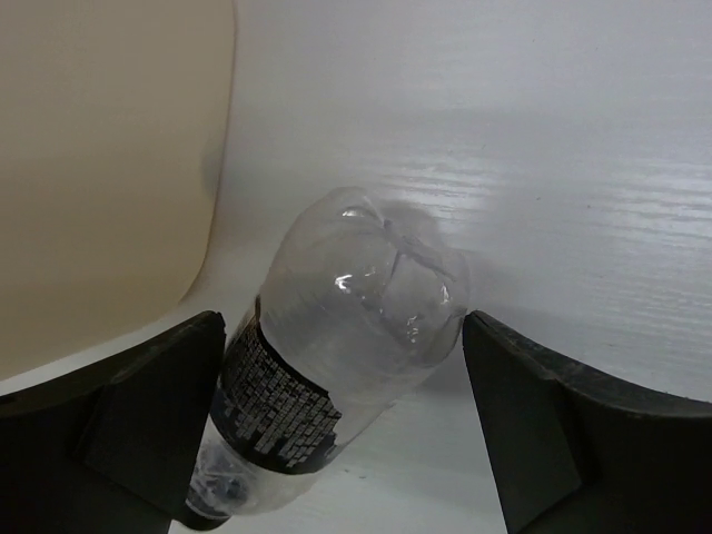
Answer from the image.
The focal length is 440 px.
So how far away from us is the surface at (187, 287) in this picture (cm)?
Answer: 19.8 cm
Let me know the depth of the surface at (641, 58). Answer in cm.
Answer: 14.2 cm
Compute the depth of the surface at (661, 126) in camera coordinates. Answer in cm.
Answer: 14.2 cm
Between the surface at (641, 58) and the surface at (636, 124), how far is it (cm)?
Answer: 2.1 cm
